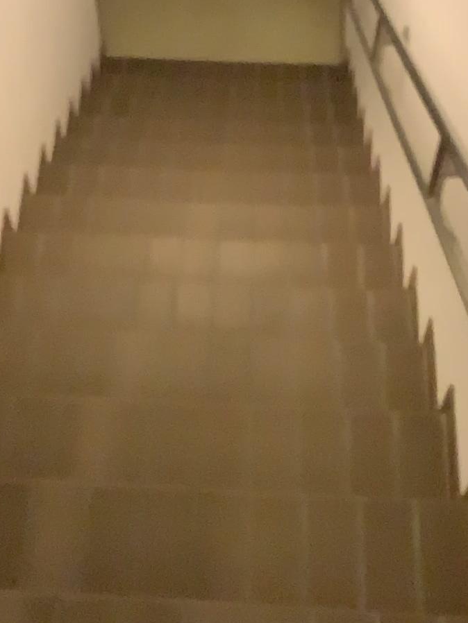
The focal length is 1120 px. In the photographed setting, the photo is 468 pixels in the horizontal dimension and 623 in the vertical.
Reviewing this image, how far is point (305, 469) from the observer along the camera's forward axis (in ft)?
7.73

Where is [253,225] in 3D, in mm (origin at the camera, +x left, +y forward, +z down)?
(-62, 3578, -276)

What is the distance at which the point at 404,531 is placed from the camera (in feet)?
7.09

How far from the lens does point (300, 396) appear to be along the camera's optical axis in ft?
8.58

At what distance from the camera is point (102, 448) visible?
2.41 m

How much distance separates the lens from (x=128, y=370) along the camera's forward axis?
8.88 ft

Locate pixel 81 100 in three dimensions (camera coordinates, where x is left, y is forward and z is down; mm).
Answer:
(651, 4798, -903)

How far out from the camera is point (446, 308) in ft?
8.73

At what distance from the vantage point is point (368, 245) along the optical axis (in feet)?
11.3

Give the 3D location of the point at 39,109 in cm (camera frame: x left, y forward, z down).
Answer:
(69, 401, -72)

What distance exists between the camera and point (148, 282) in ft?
10.4

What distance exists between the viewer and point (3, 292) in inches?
121
